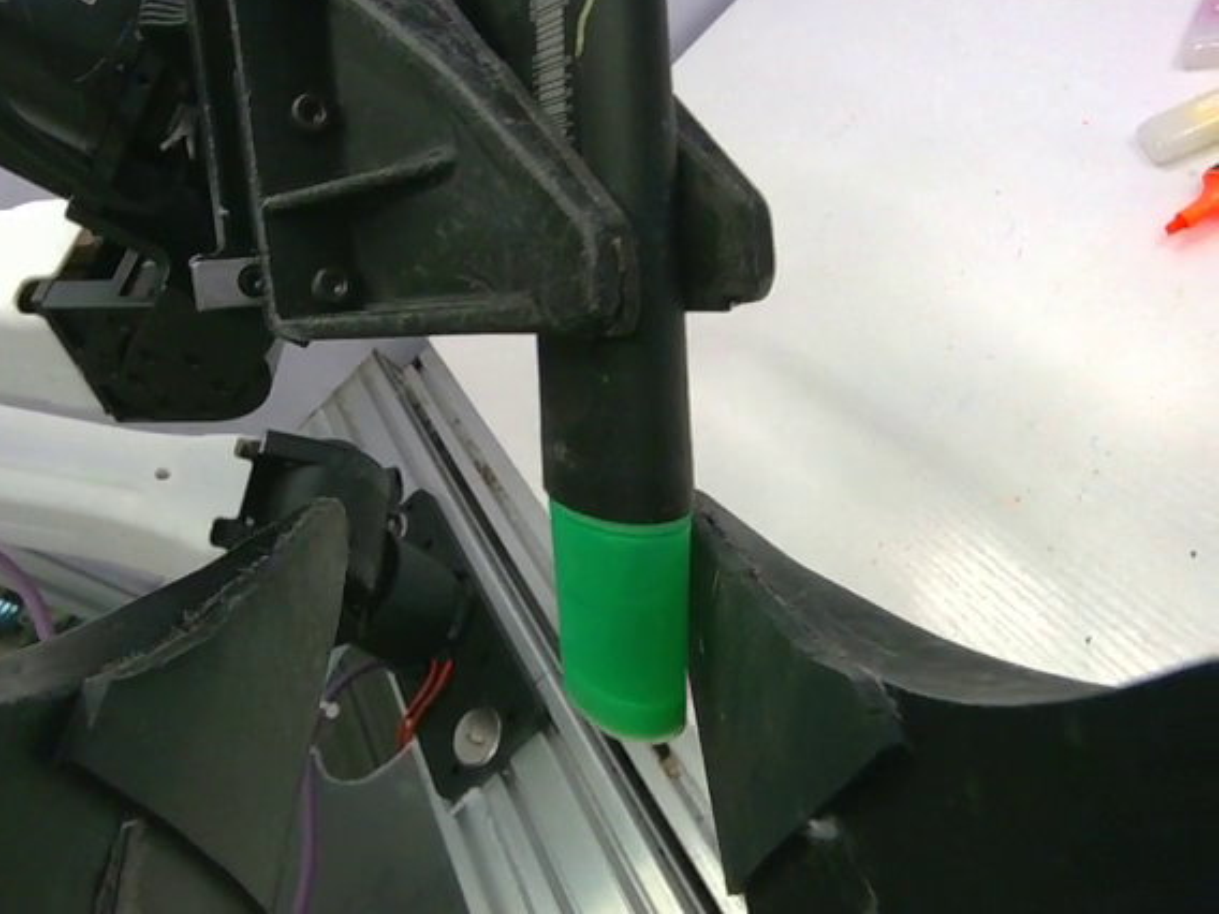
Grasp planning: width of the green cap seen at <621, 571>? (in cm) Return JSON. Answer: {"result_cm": 1.8}
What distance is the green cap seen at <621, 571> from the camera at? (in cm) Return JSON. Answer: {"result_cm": 11.4}
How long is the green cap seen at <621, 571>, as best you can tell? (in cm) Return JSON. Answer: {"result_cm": 3.0}
